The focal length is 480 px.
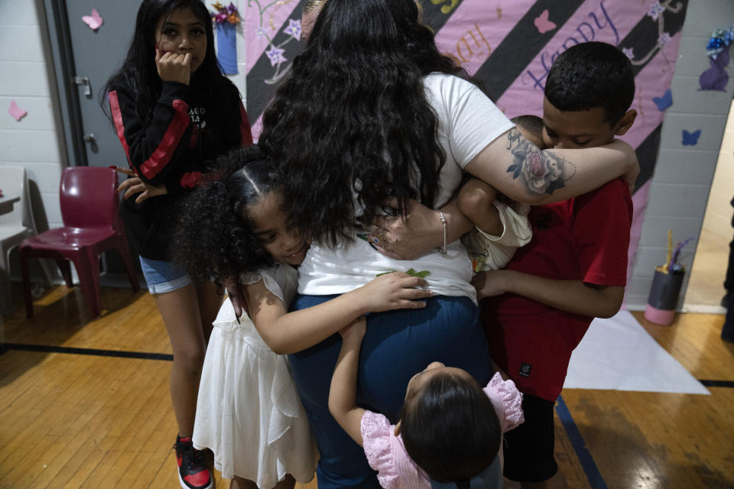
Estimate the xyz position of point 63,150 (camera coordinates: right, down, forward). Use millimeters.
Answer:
(-2086, -645, 3297)

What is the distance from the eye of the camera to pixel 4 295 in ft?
9.81

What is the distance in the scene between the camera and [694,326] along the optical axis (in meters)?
3.20

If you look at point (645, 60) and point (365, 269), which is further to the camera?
point (645, 60)

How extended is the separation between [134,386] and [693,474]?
253cm

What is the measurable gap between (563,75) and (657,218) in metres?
2.72

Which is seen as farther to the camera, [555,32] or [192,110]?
[555,32]

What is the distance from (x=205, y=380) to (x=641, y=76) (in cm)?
308

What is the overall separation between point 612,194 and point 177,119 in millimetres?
1218

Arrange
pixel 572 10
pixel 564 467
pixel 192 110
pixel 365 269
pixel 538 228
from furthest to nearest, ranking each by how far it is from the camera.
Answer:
1. pixel 572 10
2. pixel 564 467
3. pixel 192 110
4. pixel 538 228
5. pixel 365 269

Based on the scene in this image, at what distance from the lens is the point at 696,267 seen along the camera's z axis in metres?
4.25

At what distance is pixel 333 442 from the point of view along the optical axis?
1131mm

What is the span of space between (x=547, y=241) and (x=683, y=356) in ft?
7.45

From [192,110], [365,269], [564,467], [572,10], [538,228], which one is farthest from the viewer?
[572,10]

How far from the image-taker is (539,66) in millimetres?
3047

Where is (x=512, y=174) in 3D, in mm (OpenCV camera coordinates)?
(269, -129, 884)

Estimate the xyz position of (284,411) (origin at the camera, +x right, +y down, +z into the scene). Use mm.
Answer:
(-223, 450, 1290)

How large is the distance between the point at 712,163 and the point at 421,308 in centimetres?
311

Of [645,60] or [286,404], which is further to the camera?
[645,60]

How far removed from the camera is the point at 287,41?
3096mm

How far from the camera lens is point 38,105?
3174 mm

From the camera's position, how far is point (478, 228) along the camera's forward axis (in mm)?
1025

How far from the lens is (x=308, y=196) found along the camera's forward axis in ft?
3.06
